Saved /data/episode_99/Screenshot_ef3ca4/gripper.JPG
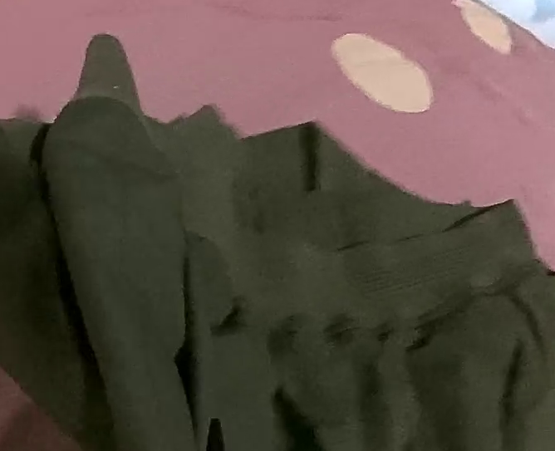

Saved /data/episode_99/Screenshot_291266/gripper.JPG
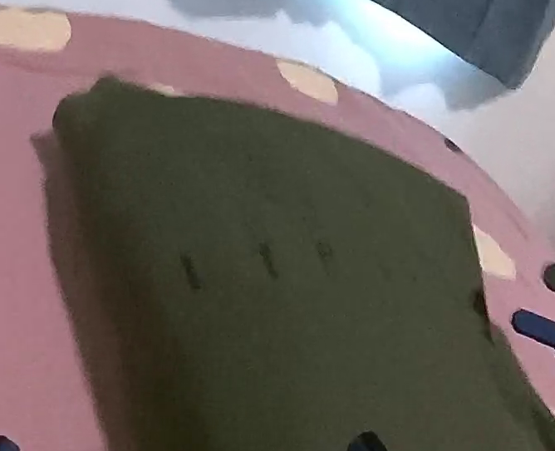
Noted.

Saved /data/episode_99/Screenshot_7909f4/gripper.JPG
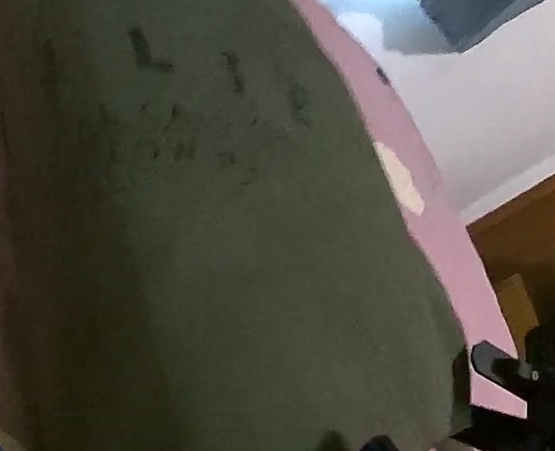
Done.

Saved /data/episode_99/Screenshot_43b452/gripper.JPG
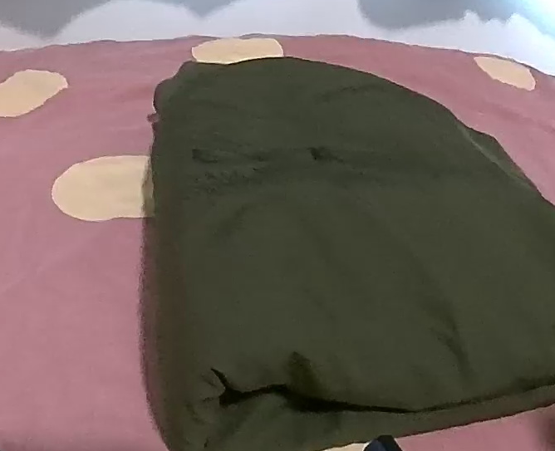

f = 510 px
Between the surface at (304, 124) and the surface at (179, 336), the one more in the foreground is the surface at (179, 336).
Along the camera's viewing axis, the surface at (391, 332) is 18.7cm out.
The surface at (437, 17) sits 83.8cm from the camera.
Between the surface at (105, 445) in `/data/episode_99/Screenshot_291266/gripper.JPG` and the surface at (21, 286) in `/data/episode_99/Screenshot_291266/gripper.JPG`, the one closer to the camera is the surface at (105, 445) in `/data/episode_99/Screenshot_291266/gripper.JPG`.
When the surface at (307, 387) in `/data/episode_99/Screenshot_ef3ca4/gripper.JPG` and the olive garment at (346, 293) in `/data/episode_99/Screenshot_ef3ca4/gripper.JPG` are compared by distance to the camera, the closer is the surface at (307, 387) in `/data/episode_99/Screenshot_ef3ca4/gripper.JPG`.
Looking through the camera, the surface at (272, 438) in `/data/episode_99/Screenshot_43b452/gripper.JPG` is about 18.4cm away.
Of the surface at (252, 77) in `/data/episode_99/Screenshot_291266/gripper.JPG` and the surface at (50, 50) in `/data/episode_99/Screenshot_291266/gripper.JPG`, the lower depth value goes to the surface at (50, 50) in `/data/episode_99/Screenshot_291266/gripper.JPG`.
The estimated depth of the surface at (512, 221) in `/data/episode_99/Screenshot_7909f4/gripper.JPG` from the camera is 211.2cm.
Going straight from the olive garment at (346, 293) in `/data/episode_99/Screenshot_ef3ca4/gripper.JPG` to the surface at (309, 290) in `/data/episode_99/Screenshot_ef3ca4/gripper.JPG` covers 2.4cm.
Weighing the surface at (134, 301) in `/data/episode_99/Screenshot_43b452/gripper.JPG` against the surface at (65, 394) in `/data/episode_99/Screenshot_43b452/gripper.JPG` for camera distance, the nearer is the surface at (65, 394) in `/data/episode_99/Screenshot_43b452/gripper.JPG`.
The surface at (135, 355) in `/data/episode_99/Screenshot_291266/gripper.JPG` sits 21.9cm from the camera.
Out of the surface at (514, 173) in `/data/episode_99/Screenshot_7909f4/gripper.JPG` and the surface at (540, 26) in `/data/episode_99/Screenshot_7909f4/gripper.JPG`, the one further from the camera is the surface at (514, 173) in `/data/episode_99/Screenshot_7909f4/gripper.JPG`.
